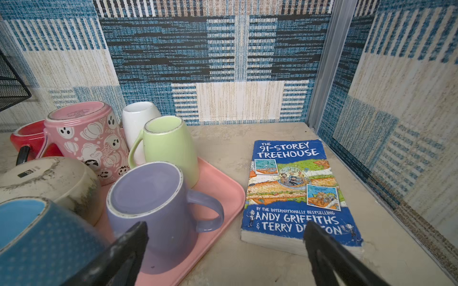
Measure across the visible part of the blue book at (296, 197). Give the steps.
Actual size ≈ 13.0 cm
Edge pixels: (246, 196), (344, 198)
Size in the image = √((344 - 246)² + (198 - 196)²) = 98 px
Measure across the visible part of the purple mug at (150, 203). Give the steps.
Actual size ≈ 11.5 cm
Edge pixels: (124, 174), (192, 249)
Size in the image = √((192 - 124)² + (249 - 174)²) = 101 px
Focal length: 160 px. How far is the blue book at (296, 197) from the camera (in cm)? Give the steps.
Distance from the camera = focal length × actual size / size in the image = 160 × 13.0 / 98 = 21.2 cm
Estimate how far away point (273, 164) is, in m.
0.289
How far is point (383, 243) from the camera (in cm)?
20.4
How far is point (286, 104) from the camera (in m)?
0.494
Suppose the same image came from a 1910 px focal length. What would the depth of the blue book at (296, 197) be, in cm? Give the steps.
Distance from the camera = focal length × actual size / size in the image = 1910 × 13.0 / 98 = 253.4 cm
